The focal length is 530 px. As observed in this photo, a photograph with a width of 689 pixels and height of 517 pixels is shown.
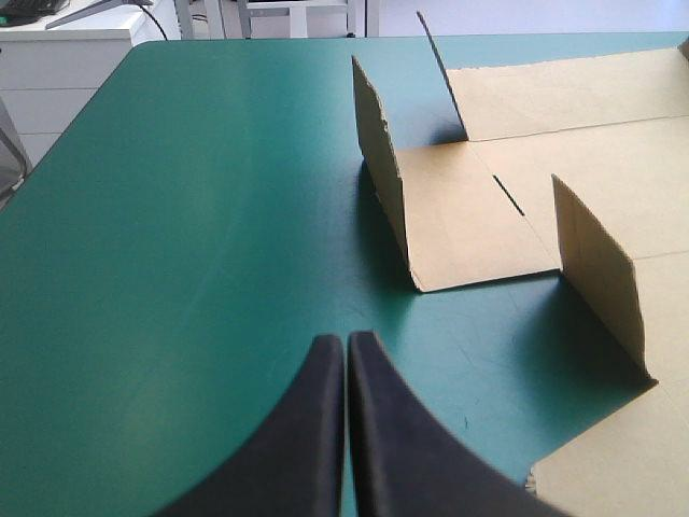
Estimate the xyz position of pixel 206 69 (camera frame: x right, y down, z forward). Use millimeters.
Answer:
(-163, -198, 650)

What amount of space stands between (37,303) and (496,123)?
428 millimetres

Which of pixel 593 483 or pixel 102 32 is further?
pixel 102 32

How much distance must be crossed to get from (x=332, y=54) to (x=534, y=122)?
0.906 ft

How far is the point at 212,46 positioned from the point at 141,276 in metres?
0.43

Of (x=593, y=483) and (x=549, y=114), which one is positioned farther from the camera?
(x=549, y=114)

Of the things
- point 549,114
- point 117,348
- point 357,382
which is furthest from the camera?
point 549,114

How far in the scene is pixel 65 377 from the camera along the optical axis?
315mm

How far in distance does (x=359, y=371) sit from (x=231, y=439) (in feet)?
0.70

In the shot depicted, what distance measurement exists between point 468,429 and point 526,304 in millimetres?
103

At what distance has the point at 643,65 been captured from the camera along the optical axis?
2.054 feet

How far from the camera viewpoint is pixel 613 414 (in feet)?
0.95

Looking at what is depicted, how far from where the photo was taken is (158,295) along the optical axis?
364mm

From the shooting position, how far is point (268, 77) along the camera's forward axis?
2.063 ft

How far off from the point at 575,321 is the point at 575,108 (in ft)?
0.97

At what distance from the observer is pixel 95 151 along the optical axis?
51.0 cm

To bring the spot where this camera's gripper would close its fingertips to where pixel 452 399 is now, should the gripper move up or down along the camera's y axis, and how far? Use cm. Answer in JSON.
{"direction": "down", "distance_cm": 6.2}

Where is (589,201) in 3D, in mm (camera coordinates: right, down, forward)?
(201, -24, 432)

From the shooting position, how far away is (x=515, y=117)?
1.773 ft

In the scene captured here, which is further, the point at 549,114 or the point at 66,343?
the point at 549,114

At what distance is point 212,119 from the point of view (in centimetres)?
55.4

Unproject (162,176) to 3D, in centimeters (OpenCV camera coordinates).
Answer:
(-15.8, -5.0, 47.5)

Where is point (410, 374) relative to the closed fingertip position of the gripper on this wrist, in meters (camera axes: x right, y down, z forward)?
(0.040, 0.051, 0.191)

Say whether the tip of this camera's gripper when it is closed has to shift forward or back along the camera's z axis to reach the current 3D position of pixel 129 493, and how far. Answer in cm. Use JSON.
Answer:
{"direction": "forward", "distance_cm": 14.3}

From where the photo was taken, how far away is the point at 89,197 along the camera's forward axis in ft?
1.48

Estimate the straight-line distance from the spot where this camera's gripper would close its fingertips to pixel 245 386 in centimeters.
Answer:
20.3

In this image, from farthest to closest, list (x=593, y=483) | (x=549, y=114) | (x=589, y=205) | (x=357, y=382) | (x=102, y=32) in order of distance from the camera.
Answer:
(x=102, y=32) > (x=549, y=114) > (x=589, y=205) > (x=593, y=483) > (x=357, y=382)
